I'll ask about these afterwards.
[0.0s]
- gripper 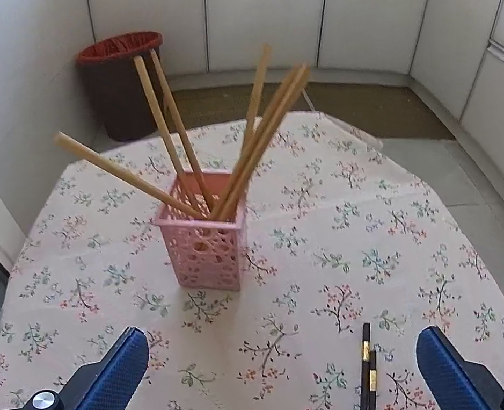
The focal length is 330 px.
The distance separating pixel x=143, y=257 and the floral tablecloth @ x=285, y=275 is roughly 6.5 in.
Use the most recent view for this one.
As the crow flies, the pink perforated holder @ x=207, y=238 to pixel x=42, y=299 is 9.2 in.
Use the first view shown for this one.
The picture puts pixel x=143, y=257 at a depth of 14.6 in.
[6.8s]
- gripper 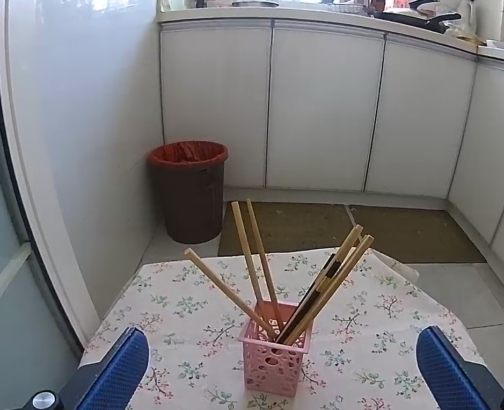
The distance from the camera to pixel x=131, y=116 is 36.7 in.
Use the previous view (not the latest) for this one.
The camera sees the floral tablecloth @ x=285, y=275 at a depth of 13.8 in.
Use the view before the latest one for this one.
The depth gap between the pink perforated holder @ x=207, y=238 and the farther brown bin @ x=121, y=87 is 22.7 in.
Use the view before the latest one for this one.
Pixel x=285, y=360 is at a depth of 11.1 in.
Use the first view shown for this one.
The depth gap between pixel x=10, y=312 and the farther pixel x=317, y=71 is 35.1 in.
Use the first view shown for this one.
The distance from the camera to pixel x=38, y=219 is 16.5 in.
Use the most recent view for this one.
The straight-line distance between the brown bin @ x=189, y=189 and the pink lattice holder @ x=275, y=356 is 29.7 in.
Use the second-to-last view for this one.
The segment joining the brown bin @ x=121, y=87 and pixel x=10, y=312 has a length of 28.3 in.
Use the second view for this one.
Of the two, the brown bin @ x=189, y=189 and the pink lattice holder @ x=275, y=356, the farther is the brown bin.
